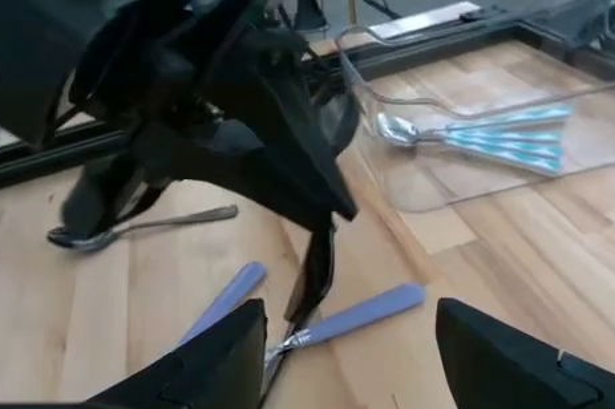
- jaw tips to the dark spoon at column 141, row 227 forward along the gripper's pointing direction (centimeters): 29.1
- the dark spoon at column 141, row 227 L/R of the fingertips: left
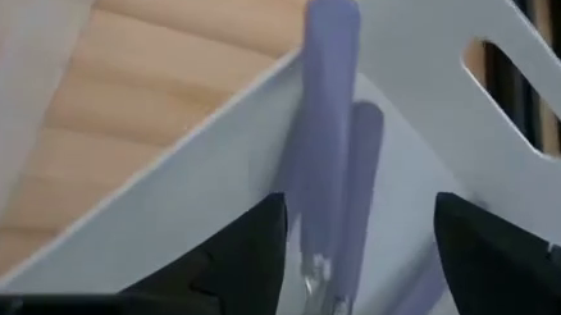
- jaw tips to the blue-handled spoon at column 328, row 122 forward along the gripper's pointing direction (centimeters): 3.5
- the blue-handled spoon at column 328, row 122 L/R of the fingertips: left
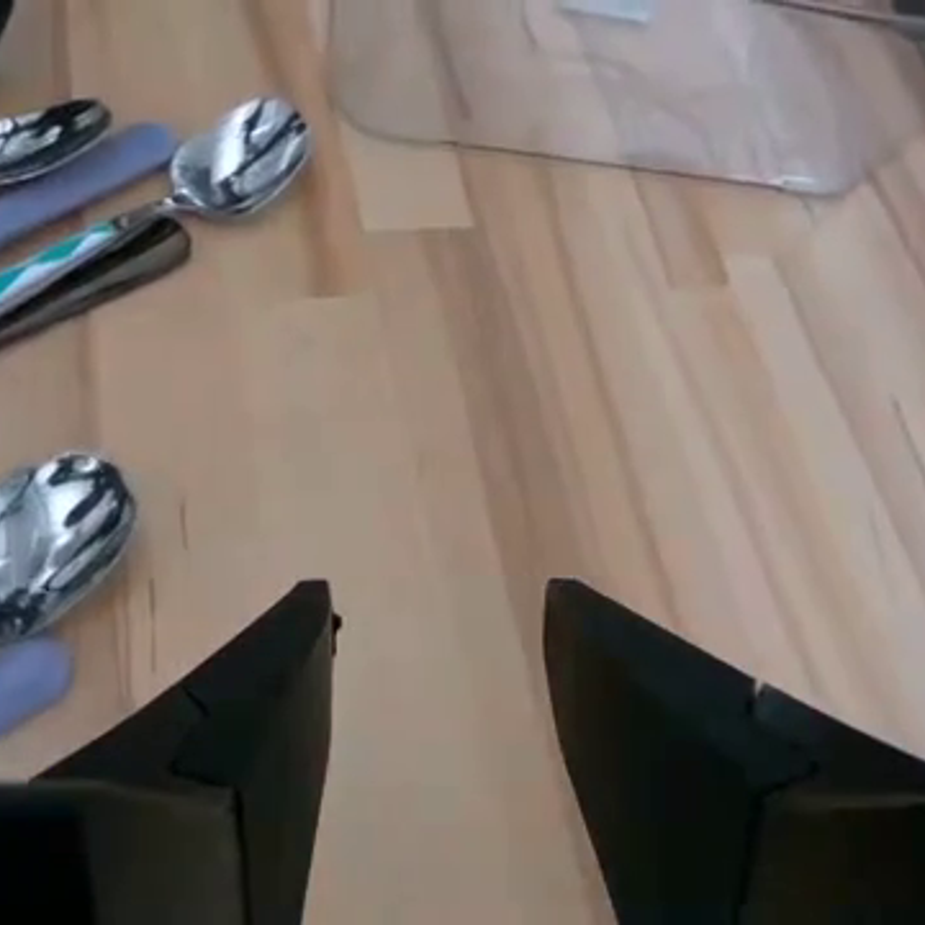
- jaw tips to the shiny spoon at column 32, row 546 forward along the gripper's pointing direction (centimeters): 9.5
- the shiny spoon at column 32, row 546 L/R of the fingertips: left
